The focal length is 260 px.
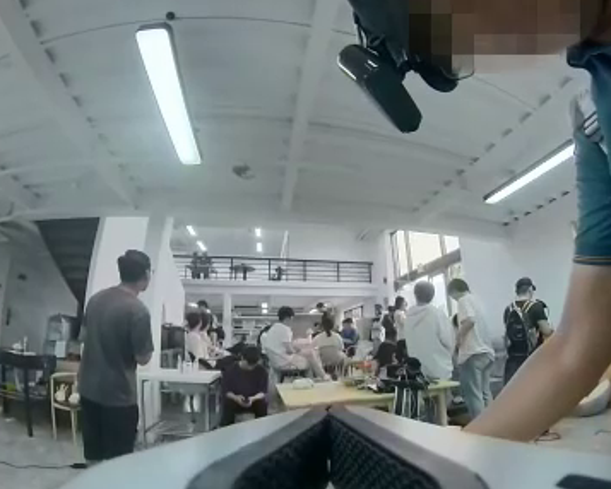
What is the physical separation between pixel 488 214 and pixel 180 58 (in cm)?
423.9

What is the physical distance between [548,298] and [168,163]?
524.8cm

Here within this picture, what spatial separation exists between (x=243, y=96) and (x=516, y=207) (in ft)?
12.85

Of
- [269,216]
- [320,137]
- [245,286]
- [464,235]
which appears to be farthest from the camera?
[245,286]

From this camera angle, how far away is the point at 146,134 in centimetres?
198.9

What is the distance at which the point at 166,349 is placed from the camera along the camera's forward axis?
2977 millimetres

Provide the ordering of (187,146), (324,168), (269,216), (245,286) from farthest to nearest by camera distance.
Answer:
(245,286) > (269,216) > (324,168) > (187,146)

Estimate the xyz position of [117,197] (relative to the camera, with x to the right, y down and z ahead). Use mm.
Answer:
(-2211, -600, 2678)

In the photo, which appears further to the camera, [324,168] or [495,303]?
[495,303]

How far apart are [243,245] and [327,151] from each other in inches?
121.12

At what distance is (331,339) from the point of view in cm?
350.4

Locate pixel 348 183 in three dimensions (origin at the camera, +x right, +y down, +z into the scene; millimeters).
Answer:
(484, -701, 2900)

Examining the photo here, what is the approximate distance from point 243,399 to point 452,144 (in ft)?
10.57

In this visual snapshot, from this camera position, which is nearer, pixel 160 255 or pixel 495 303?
pixel 160 255

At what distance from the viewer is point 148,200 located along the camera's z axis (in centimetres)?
276.8

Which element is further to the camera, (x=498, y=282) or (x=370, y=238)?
(x=370, y=238)

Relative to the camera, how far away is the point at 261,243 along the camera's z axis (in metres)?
4.94

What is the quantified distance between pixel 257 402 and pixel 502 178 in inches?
147.04

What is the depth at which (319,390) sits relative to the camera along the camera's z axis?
178.0 cm

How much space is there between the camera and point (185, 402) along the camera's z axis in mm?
2563

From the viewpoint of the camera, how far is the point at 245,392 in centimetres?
235.3

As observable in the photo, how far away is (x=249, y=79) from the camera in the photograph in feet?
5.29

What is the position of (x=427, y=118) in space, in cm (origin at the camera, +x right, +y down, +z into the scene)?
(98.1, -105.9, 191.3)
